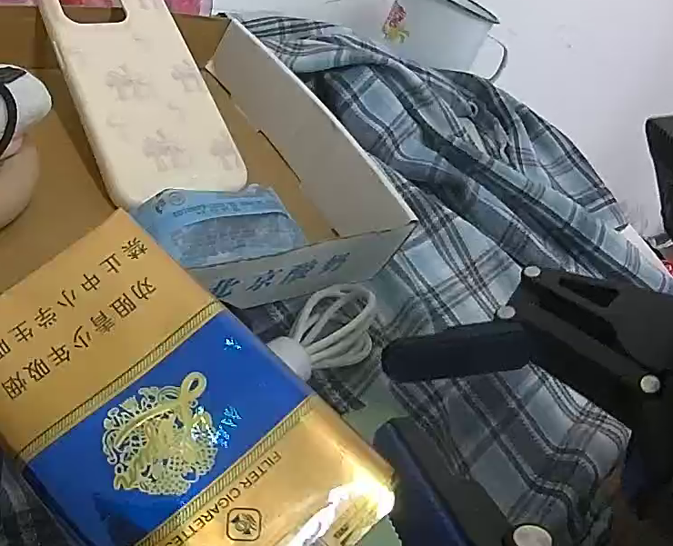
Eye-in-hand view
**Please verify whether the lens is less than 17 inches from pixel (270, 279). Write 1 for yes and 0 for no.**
1

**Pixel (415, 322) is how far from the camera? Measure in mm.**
253 millimetres from the camera.

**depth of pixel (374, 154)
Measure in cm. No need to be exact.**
That's 35 centimetres.

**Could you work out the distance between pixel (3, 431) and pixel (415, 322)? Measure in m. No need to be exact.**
roughly 0.19 metres

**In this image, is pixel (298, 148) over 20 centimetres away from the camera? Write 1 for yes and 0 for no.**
1

